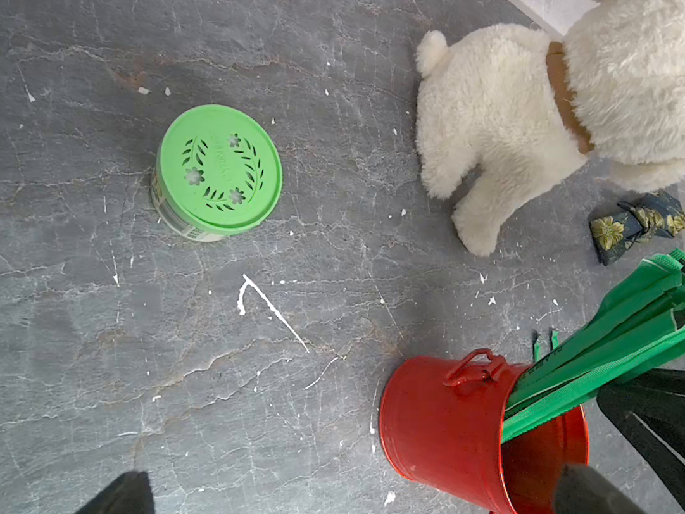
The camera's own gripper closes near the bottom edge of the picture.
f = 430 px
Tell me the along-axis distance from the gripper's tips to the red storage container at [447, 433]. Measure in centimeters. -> approx. 13.1 centimeters
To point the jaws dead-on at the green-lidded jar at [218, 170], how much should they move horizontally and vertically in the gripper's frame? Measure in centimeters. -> left by 7.5 centimeters, up by 2.3 centimeters
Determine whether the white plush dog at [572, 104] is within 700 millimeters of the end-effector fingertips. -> yes
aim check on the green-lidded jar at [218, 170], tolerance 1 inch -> no
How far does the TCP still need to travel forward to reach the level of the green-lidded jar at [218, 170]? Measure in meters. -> approx. 0.166 meters
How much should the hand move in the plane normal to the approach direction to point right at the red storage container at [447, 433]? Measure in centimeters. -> right by 5.8 centimeters, down by 12.7 centimeters
